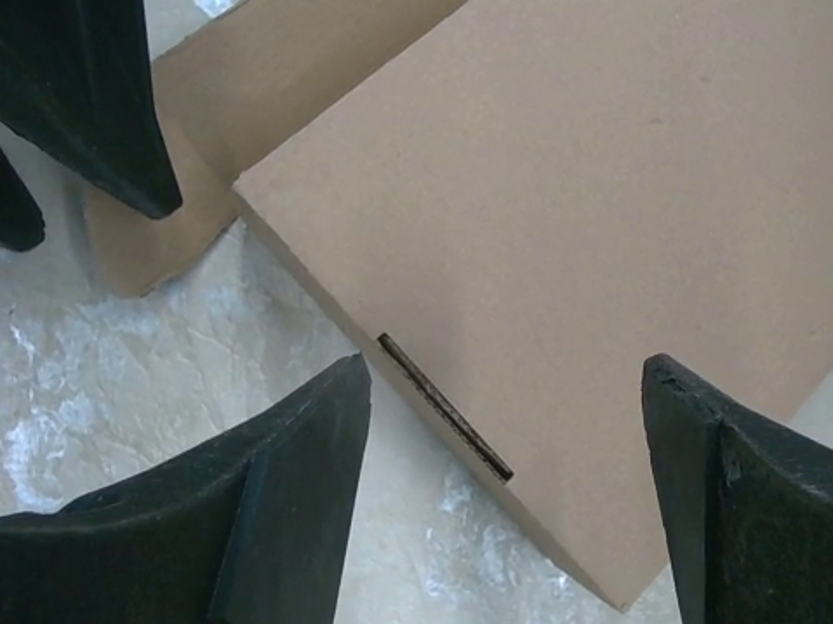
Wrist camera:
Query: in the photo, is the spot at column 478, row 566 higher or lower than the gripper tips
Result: lower
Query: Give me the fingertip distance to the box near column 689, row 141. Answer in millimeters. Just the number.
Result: 131
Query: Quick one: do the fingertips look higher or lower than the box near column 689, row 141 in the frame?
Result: lower
